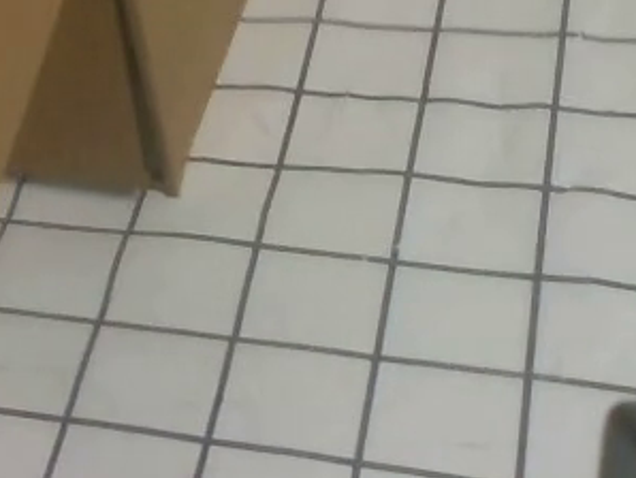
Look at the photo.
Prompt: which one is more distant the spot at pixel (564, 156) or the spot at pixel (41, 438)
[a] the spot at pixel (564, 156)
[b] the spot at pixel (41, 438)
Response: [a] the spot at pixel (564, 156)

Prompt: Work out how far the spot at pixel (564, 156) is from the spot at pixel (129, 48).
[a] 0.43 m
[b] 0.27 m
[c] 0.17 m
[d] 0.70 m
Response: [c] 0.17 m

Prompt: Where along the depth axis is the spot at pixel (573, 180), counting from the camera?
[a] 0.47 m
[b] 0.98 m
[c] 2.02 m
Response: [a] 0.47 m

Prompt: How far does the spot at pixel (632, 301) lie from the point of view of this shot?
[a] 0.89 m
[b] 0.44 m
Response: [b] 0.44 m

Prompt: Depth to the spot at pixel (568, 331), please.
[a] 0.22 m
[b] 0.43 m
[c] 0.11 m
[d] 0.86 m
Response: [b] 0.43 m

